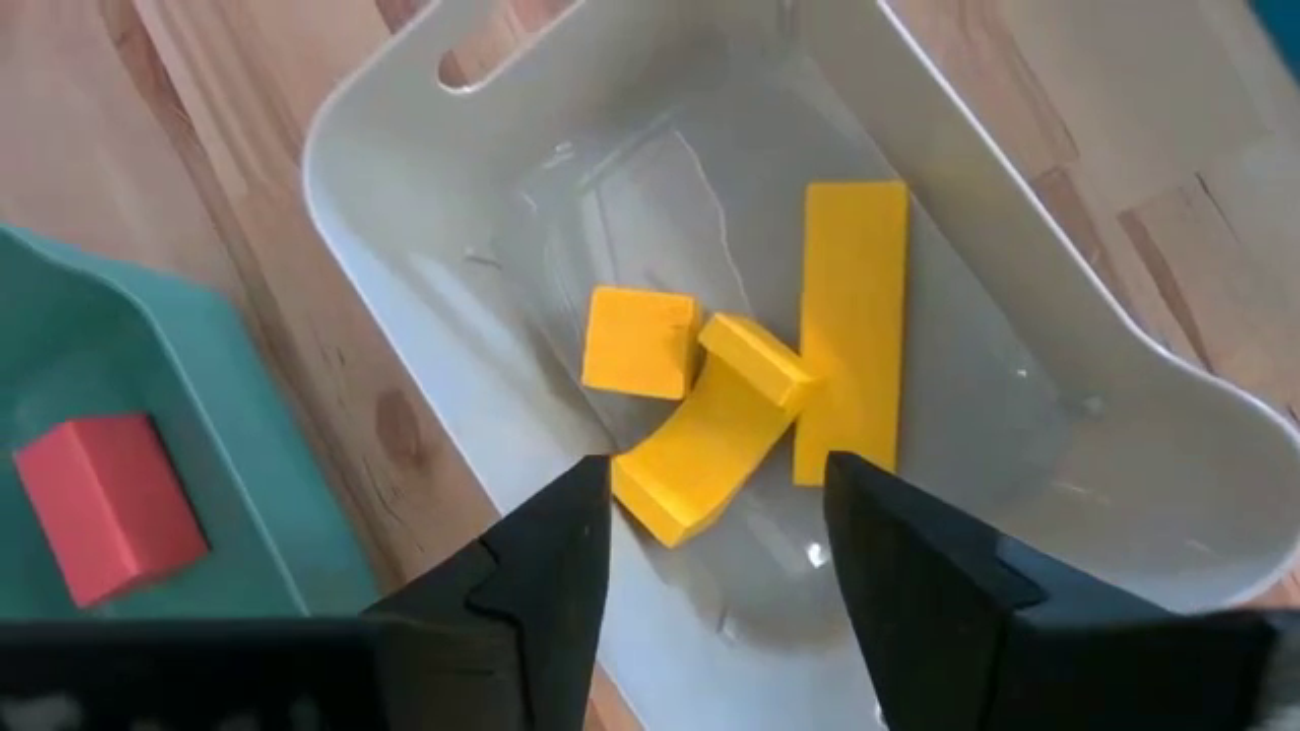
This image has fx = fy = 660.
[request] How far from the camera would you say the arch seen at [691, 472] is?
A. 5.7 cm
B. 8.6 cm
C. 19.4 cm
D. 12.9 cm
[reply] C. 19.4 cm
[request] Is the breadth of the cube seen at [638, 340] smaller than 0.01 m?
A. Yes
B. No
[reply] B. No
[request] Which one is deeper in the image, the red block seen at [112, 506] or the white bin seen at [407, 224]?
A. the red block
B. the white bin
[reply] A. the red block
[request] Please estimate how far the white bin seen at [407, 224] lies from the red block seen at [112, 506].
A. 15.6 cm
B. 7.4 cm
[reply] A. 15.6 cm
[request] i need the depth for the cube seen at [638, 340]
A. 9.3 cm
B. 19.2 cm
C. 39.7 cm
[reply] B. 19.2 cm
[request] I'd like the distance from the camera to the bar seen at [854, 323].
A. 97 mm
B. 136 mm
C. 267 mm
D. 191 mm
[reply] D. 191 mm
